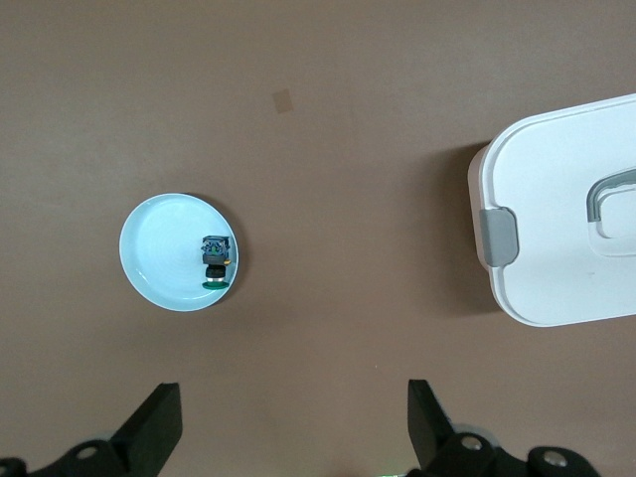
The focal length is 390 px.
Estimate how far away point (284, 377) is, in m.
0.638
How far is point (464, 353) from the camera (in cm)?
61.0
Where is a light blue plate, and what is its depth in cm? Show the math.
Position in the image: (164, 231)
Opposite edges: (178, 194), (178, 310)
Size in the image = 310 - 194 = 116 px
True size ≈ 18.3 cm
Depth = focal length · true size / size in the image = 390 · 18.3 / 116 = 61.5 cm
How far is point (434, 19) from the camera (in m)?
0.514
